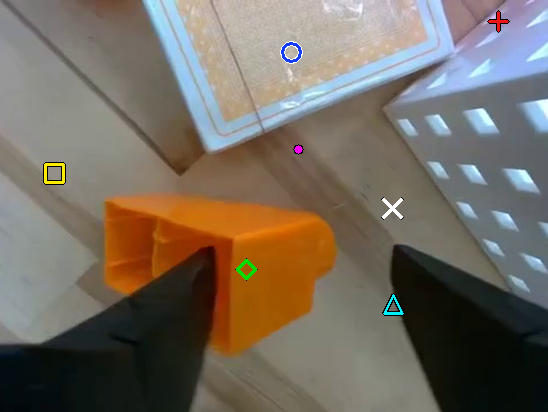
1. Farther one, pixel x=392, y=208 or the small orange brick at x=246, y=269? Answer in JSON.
{"value": "pixel x=392, y=208"}
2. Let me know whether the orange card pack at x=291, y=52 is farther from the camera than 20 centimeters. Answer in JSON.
{"value": false}
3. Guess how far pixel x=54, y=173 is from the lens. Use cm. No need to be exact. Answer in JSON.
{"value_cm": 13}
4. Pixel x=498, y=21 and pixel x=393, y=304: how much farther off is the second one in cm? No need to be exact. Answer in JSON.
{"value_cm": 3}
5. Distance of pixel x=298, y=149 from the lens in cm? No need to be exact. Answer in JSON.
{"value_cm": 14}
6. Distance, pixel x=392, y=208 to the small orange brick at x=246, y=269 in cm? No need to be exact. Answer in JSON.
{"value_cm": 8}
